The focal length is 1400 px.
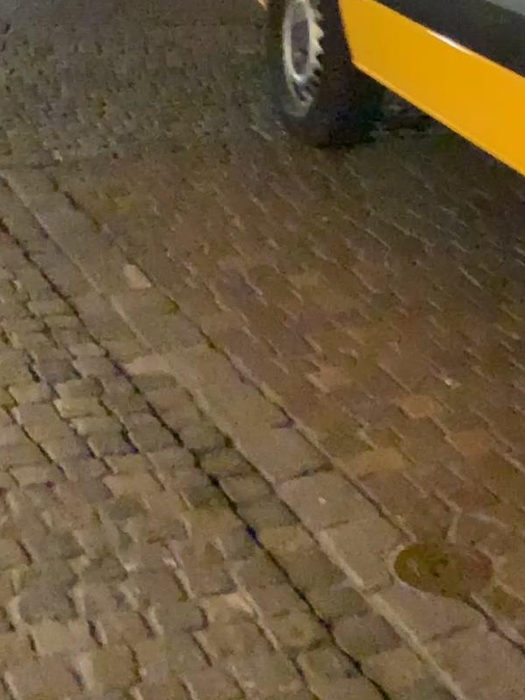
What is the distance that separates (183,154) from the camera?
4.96 metres

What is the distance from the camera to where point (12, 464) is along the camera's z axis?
282 cm

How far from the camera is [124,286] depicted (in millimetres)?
3817

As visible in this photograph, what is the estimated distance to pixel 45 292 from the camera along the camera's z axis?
3749mm

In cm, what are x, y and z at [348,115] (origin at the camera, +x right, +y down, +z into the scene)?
(30, -80, 498)

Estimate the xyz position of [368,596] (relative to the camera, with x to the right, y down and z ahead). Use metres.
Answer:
(0.18, 0.43, 2.41)

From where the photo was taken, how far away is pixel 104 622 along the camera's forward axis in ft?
7.55

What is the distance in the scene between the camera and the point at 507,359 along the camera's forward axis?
3380mm

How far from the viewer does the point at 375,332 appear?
11.6ft

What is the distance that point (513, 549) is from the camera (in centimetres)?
254

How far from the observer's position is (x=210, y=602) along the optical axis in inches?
93.6
